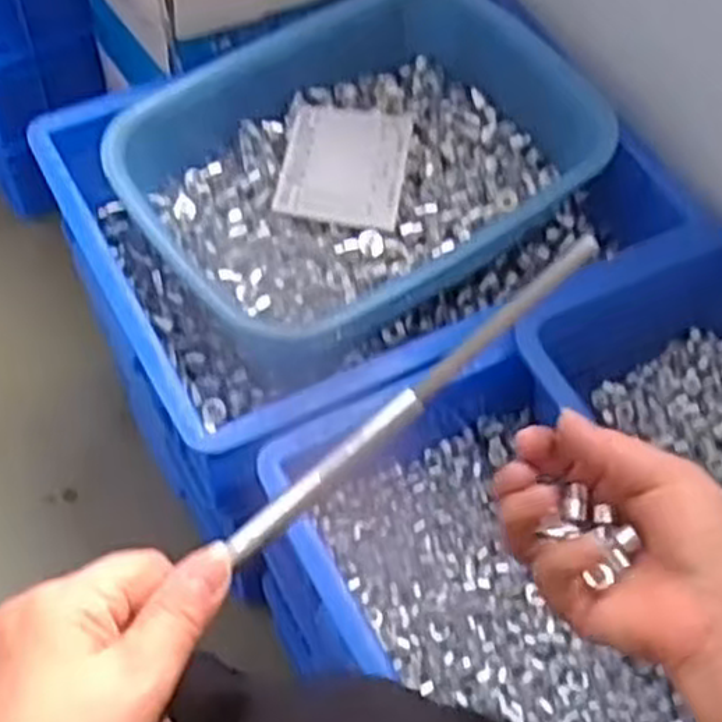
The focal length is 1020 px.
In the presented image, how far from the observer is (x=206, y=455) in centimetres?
62.2

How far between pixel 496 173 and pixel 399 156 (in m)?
0.082

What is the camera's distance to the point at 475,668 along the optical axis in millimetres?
640

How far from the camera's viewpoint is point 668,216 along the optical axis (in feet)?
2.491

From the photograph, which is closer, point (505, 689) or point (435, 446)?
point (505, 689)

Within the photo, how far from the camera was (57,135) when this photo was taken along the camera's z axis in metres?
0.734

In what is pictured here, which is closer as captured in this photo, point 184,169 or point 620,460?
point 620,460

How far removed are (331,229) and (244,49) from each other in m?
0.164

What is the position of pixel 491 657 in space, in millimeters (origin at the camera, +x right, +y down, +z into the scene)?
(83, 188, 646)

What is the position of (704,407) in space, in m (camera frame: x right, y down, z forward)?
(0.240, 0.033, 0.712)

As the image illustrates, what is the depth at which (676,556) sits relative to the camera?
42.3cm

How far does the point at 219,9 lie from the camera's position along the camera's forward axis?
762mm

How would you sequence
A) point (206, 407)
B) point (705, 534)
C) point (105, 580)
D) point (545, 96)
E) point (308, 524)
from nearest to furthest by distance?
1. point (105, 580)
2. point (705, 534)
3. point (308, 524)
4. point (206, 407)
5. point (545, 96)

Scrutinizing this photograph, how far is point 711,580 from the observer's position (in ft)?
1.345

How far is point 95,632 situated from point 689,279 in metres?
0.537

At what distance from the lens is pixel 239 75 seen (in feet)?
2.583

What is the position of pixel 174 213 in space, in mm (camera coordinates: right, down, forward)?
(-141, -112, 772)

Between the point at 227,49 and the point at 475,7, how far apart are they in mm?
201

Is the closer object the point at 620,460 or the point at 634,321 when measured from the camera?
the point at 620,460

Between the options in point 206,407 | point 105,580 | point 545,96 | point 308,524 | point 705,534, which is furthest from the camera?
point 545,96

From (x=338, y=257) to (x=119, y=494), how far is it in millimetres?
372

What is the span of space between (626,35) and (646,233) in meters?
0.179

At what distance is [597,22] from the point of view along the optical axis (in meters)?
0.867
